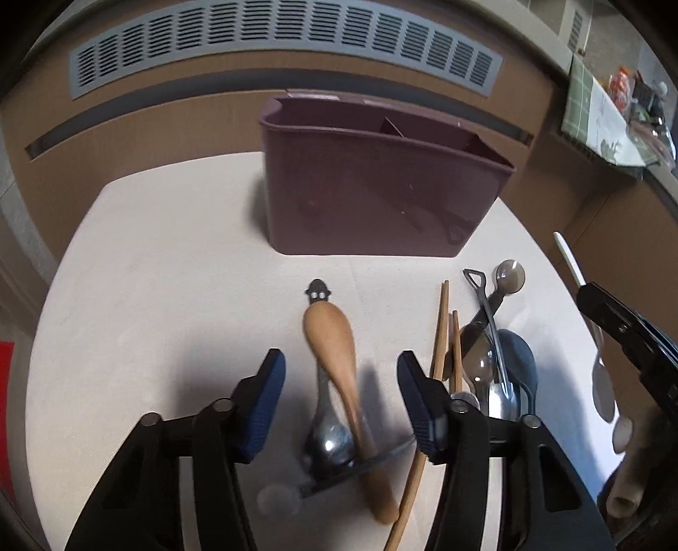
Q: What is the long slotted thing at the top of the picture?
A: It is a grey vent grille.
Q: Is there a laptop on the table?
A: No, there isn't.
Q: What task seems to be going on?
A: Sorting utensils into a holder.
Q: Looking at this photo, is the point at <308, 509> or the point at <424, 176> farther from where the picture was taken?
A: the point at <424, 176>
